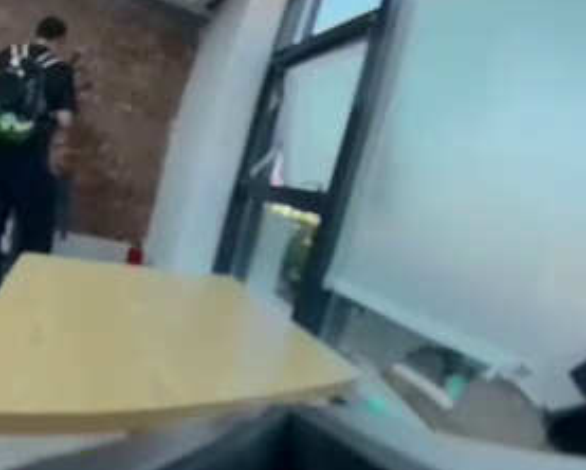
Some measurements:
Between the point at 381,11 and the person seen at 20,164, what's closest to the camera?
point at 381,11
Depth comparison between the point at 24,83 and the point at 142,145: which is farther?
point at 142,145
Which sits in front relative to the camera, the point at 523,113 or the point at 295,252?
point at 523,113
farther from camera: the point at 123,58 or the point at 94,263?
point at 123,58
